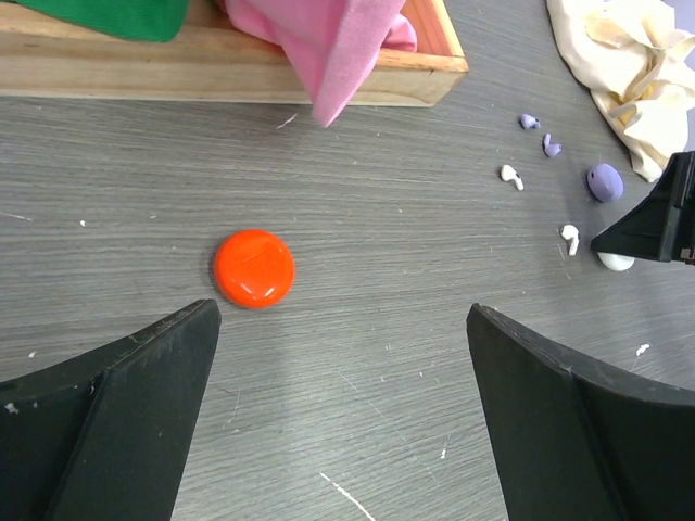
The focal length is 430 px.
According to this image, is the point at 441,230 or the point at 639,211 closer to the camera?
the point at 441,230

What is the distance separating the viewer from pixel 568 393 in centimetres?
8.2

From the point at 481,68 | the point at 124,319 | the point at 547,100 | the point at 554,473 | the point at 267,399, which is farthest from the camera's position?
the point at 547,100

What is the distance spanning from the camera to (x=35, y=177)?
0.229 metres

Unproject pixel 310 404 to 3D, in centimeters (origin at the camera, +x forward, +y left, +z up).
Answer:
(26.6, 2.4, -8.9)

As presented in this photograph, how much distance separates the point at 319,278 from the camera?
11.65 inches

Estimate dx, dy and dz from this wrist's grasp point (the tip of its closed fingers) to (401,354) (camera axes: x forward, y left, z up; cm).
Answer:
(16.1, -4.1, -5.0)

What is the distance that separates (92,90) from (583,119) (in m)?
0.562

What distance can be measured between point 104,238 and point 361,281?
0.166m

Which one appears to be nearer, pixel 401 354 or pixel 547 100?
pixel 401 354

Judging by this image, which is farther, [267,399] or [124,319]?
[267,399]

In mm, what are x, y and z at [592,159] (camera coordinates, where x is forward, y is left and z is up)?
(536, -311, 131)

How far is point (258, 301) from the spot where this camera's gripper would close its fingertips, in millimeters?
115

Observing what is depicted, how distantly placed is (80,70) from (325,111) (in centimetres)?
13.6

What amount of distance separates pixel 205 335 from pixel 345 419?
166 mm

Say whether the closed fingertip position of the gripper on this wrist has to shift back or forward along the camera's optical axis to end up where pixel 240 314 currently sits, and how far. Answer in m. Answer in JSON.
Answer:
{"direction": "forward", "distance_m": 0.112}

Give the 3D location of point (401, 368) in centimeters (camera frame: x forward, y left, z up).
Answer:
(30.7, -3.9, -7.7)

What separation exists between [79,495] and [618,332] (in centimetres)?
51.0

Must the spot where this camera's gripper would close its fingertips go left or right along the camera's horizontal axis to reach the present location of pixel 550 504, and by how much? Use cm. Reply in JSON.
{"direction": "right", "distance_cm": 4.6}

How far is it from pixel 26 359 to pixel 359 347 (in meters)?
0.188

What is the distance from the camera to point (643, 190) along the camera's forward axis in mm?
581

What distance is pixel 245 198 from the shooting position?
0.286m

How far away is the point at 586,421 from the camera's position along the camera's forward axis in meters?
0.076

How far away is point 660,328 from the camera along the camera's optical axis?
0.500m

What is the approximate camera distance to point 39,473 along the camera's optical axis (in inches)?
2.52

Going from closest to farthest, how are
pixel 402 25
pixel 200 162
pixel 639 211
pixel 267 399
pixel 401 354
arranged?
1. pixel 267 399
2. pixel 200 162
3. pixel 401 354
4. pixel 402 25
5. pixel 639 211

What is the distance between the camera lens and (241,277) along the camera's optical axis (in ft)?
0.814
